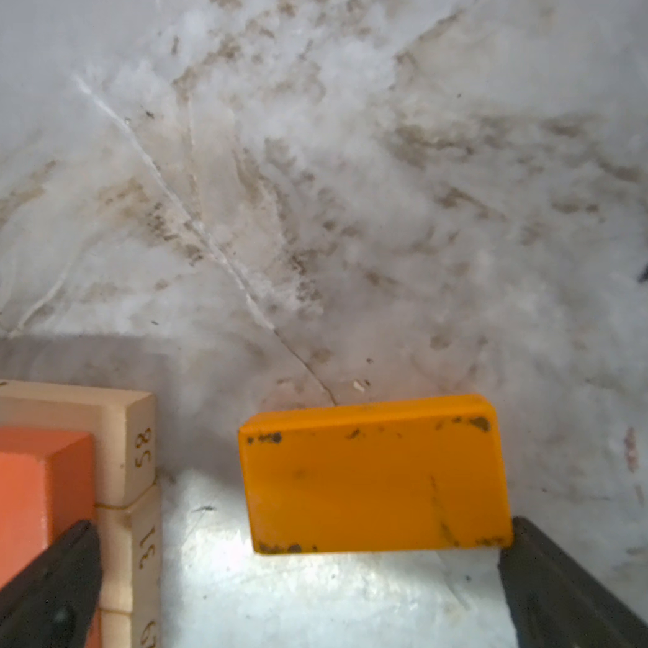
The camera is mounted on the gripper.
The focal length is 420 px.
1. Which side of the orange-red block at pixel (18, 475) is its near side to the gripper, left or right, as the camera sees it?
right
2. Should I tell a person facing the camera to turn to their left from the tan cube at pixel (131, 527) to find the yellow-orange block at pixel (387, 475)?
yes
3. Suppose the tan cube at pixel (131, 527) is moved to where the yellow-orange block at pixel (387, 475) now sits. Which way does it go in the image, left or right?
right
